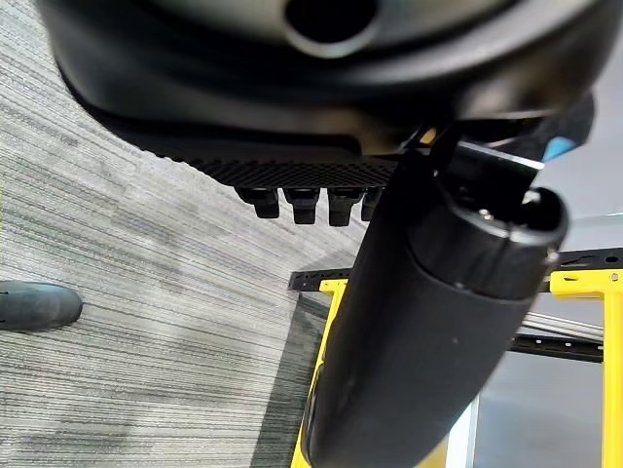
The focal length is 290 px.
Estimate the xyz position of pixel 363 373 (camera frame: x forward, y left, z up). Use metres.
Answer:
(0.074, -0.009, -0.032)

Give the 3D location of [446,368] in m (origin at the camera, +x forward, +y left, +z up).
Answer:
(0.067, -0.027, -0.028)

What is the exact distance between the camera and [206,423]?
564mm

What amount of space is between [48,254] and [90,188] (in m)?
0.118

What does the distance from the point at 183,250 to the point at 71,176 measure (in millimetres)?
200

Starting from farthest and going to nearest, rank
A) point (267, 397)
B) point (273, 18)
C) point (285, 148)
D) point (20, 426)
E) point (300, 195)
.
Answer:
point (267, 397)
point (20, 426)
point (300, 195)
point (285, 148)
point (273, 18)

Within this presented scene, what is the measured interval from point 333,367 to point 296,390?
686 mm

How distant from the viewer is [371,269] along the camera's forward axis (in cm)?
6.7

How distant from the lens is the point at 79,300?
0.454 m

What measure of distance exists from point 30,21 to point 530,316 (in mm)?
979

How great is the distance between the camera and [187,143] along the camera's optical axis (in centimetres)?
6.0

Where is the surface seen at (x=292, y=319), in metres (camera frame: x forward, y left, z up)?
(0.702, 0.080, -0.179)

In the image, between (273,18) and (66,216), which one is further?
(66,216)

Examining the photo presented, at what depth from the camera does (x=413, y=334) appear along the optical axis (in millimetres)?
63

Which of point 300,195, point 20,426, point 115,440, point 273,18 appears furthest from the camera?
point 115,440

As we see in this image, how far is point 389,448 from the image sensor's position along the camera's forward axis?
0.085 m

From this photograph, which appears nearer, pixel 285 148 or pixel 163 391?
pixel 285 148

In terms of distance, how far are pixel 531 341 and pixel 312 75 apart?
828 millimetres

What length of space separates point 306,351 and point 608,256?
0.588m

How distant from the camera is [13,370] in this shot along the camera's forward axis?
0.407 metres

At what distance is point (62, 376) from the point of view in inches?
17.39

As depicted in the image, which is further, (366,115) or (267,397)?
(267,397)

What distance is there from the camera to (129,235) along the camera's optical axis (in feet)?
1.667
